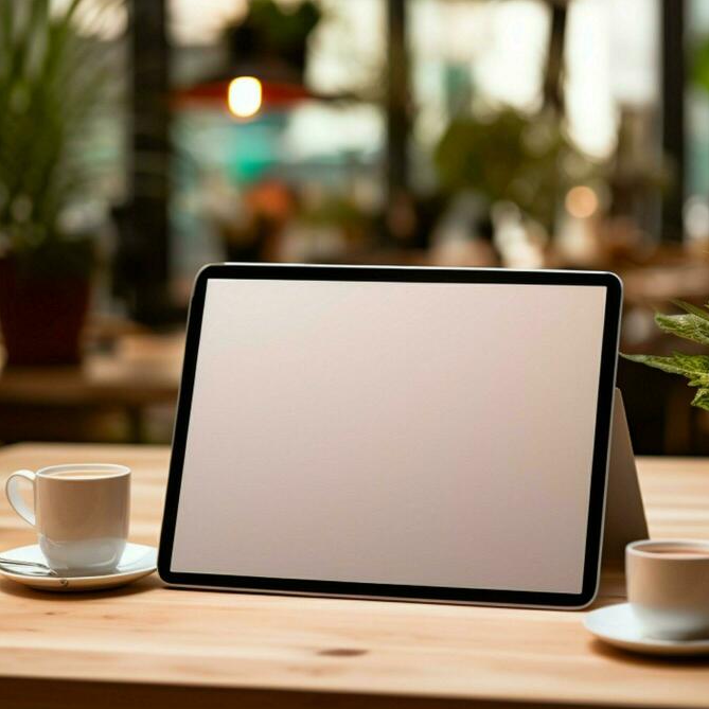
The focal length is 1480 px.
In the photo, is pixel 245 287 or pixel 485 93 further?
pixel 485 93

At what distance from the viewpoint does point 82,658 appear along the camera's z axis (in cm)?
104

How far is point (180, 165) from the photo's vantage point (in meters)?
4.91

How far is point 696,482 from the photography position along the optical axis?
5.55ft

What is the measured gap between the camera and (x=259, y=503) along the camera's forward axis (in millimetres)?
1250

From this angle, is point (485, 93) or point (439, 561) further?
point (485, 93)

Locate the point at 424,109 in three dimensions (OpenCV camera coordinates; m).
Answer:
(0.29, -1.03, 6.21)

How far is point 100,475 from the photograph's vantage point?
1.28 meters

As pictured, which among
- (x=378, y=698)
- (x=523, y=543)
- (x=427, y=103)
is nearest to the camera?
(x=378, y=698)

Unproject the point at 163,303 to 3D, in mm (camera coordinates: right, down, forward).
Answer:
(-646, -173, 5044)

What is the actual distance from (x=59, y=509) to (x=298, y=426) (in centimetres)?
21

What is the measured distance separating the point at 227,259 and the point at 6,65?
52.9 inches

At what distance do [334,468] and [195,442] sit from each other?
0.13 meters

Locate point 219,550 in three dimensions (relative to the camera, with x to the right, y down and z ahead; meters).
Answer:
(-0.11, 0.16, 1.24)

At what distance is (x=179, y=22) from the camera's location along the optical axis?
5.15m

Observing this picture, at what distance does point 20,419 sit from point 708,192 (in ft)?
18.3

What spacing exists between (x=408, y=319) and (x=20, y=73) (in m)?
2.55

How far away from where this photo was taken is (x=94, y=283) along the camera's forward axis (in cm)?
359

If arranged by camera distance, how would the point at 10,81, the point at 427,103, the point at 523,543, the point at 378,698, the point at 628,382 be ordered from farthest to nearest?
the point at 427,103 > the point at 10,81 > the point at 628,382 > the point at 523,543 > the point at 378,698

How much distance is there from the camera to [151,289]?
5036 millimetres

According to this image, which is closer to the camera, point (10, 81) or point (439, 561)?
point (439, 561)

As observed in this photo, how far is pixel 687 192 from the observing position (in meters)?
8.21

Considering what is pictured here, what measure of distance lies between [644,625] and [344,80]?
16.4 ft
